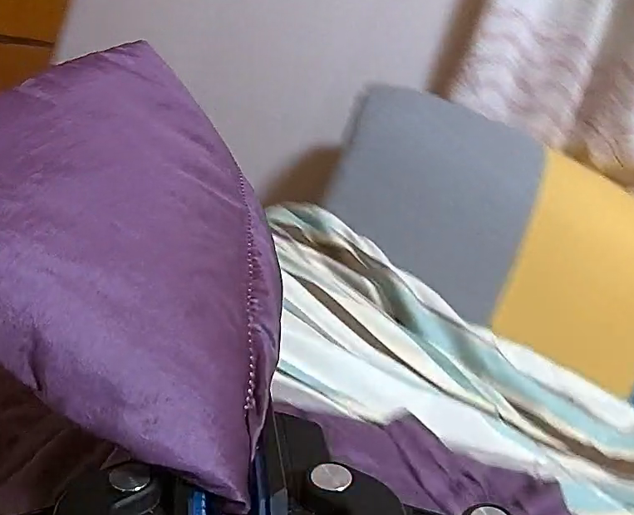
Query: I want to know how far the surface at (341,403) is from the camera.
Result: It's roughly 0.490 metres from the lens.
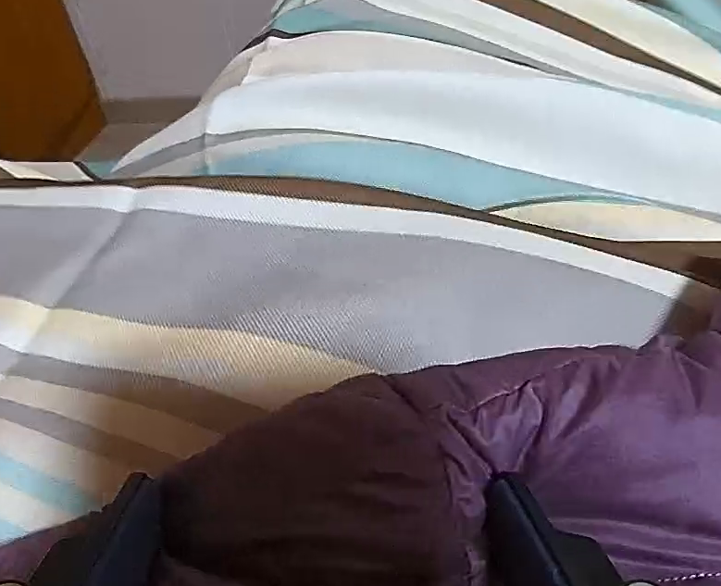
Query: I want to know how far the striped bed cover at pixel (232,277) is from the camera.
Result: It's roughly 0.164 metres from the lens.
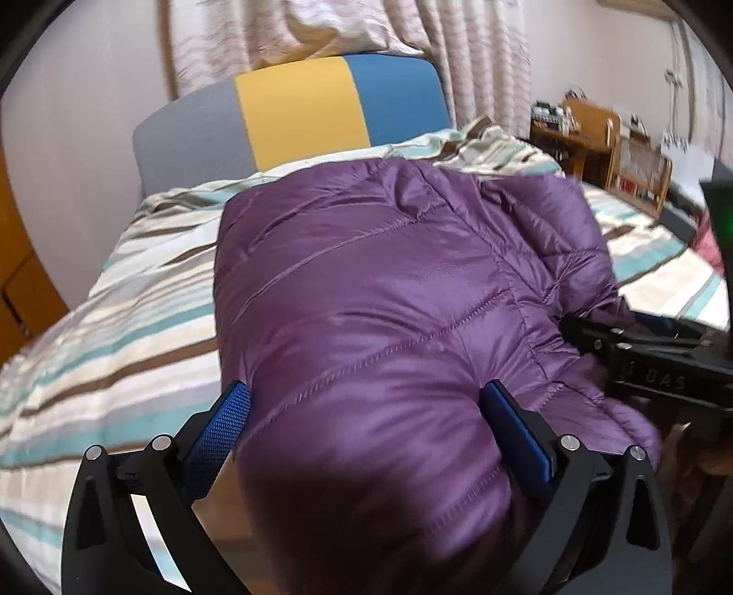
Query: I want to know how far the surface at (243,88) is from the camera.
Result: It's roughly 0.625 metres from the lens.
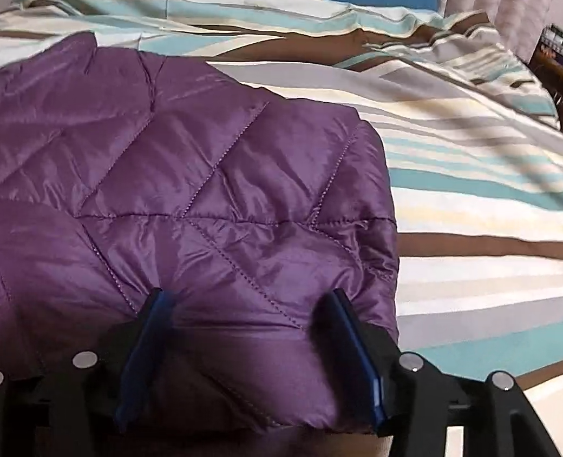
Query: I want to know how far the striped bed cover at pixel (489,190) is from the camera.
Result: It's roughly 0.209 metres from the lens.
